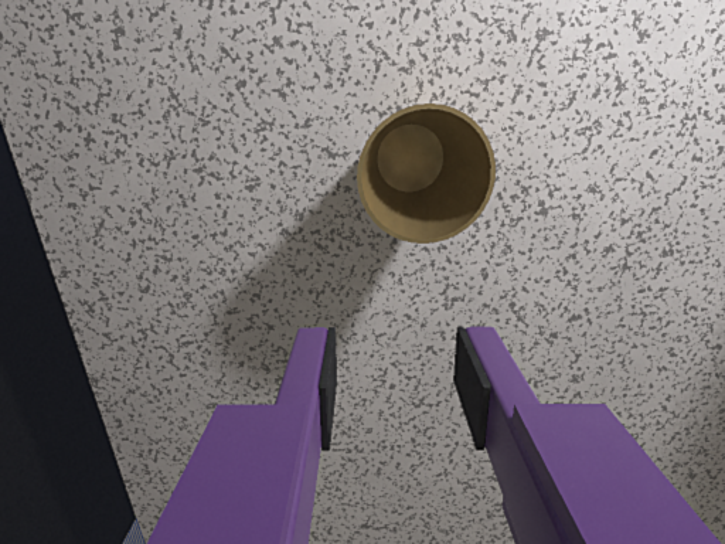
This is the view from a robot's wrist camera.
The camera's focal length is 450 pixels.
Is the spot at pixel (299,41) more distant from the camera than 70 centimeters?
nope
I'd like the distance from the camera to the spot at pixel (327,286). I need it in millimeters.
roughly 429 millimeters
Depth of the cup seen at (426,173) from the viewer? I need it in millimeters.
roughly 388 millimeters
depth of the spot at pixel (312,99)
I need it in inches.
roughly 14.6 inches
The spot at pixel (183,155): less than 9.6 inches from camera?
nope
